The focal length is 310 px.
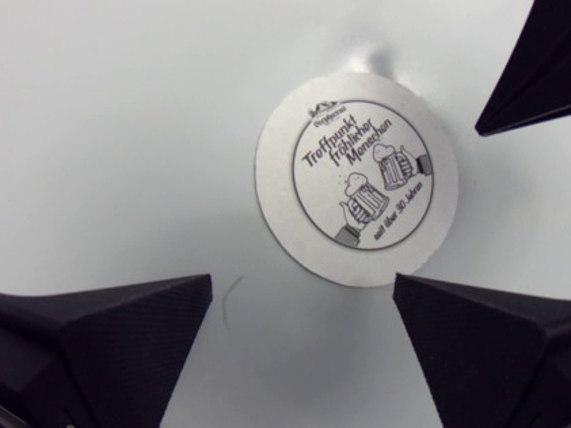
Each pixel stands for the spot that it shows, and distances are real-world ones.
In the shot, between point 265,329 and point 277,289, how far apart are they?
19 mm

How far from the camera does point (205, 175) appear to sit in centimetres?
12.5

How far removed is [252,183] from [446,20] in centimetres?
16.6

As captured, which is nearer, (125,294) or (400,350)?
(125,294)

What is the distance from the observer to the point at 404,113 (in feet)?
0.46

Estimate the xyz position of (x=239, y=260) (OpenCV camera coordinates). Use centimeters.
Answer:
(-1.9, 1.9, 12.5)

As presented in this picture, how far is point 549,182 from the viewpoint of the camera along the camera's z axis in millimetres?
155

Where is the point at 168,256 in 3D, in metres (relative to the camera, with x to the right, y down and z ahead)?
(-0.048, 0.018, 0.121)

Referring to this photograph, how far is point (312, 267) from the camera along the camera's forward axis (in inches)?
5.06

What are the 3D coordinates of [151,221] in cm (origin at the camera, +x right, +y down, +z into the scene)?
(-5.6, 0.3, 12.1)

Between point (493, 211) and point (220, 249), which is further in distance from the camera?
point (493, 211)

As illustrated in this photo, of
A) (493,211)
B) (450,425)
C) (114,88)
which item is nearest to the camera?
(450,425)

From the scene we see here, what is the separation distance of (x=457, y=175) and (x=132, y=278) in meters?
0.16

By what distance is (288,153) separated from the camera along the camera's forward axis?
0.13 meters

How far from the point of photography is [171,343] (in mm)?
83

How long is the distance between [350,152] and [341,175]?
12mm

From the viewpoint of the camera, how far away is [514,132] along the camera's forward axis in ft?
0.50

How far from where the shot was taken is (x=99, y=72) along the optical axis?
0.396 ft

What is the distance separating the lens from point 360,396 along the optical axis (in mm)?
127

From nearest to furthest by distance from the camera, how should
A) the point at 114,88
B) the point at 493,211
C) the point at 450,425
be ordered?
the point at 450,425 → the point at 114,88 → the point at 493,211

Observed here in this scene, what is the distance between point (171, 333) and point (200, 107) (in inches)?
3.67

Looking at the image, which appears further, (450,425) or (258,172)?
(258,172)
